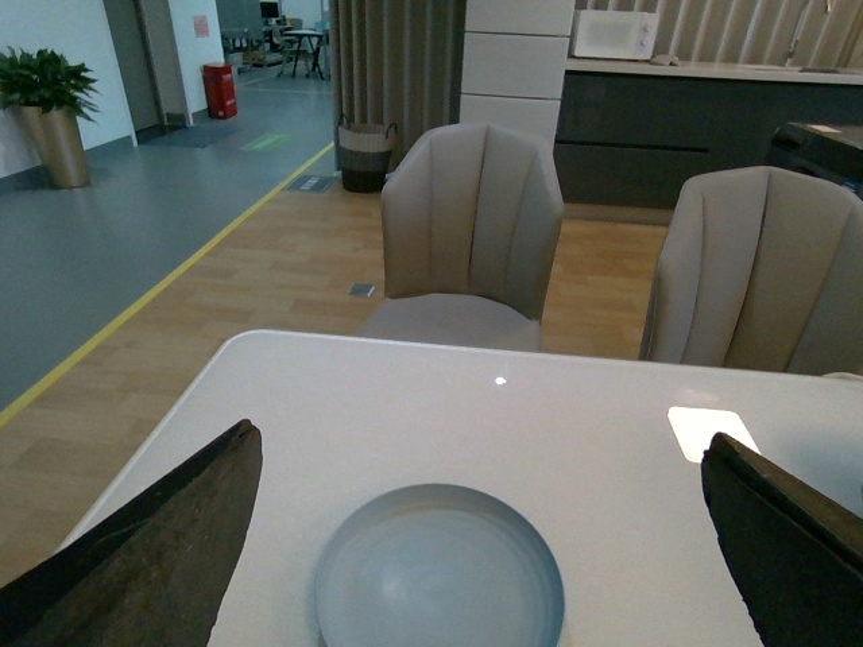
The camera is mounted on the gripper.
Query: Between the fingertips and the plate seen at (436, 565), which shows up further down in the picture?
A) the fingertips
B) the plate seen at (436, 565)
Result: B) the plate seen at (436, 565)
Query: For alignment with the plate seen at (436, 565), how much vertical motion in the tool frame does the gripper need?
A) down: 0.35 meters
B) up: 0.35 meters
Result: A) down: 0.35 meters
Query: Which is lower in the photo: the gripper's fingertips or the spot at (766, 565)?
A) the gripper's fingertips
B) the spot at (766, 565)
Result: B) the spot at (766, 565)
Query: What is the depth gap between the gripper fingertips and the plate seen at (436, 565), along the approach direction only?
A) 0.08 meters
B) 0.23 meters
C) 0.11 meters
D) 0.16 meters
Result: B) 0.23 meters
